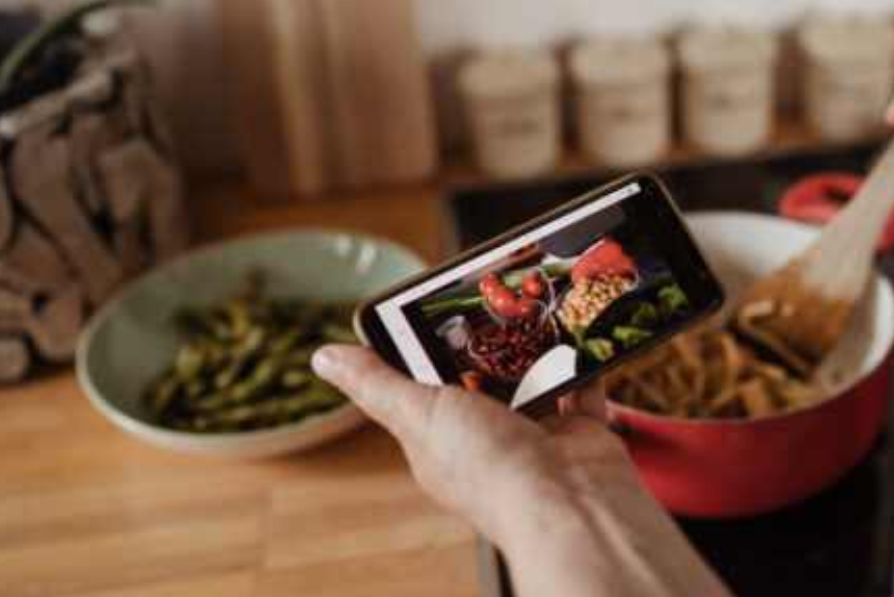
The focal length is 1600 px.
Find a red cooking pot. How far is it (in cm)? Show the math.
Position in the image: (778, 437)
Endpoints: (716, 516), (816, 227)
Apparent size = sqrt((816 - 716)^2 + (516 - 227)^2) = 306 px
Actual size ≈ 16.8 cm
Depth = focal length * actual size / apparent size = 1600 * 16.8 / 306 = 87.8 cm
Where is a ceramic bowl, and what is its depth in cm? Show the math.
Position in the image: (208, 279)
Endpoints: (84, 392), (408, 250)
Apparent size = sqrt((408 - 84)^2 + (392 - 250)^2) = 354 px
Actual size ≈ 22.9 cm
Depth = focal length * actual size / apparent size = 1600 * 22.9 / 354 = 103.5 cm
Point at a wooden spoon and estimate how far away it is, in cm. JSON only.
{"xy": [855, 229], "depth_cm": 95.5}
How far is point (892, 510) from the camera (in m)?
0.92
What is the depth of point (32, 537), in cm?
91.8
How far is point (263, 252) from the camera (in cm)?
106.8
